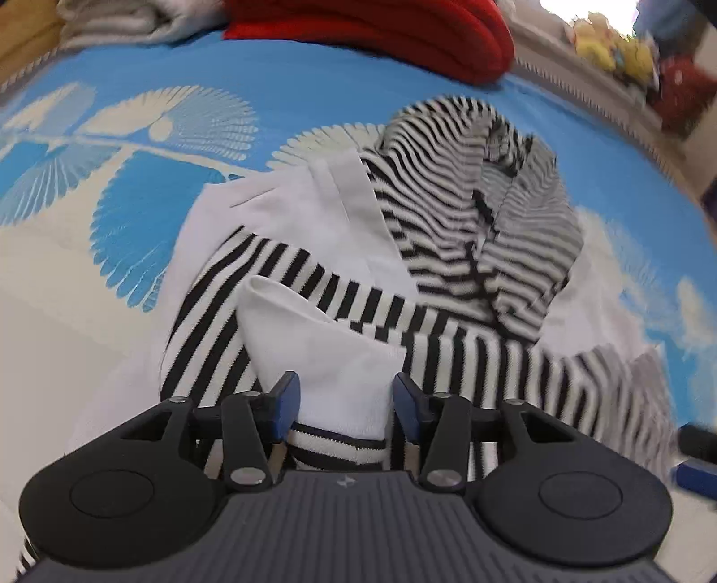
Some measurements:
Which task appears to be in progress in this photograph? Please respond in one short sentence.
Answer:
A gripper appears to be handling or folding a striped garment.
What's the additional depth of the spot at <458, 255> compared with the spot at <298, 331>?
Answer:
About 3.3 in
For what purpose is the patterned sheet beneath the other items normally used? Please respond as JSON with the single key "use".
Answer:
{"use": "covering a mattress"}
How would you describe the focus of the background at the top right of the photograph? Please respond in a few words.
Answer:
Blurred and out of focus.
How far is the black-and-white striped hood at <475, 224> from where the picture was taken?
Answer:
About 11.0 in
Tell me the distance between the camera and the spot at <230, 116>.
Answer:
About 13.1 in
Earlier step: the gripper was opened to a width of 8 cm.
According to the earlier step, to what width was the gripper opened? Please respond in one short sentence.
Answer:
The gripper was opened to a width of 8 cm.
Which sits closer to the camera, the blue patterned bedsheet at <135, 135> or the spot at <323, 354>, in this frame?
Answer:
The spot at <323, 354>
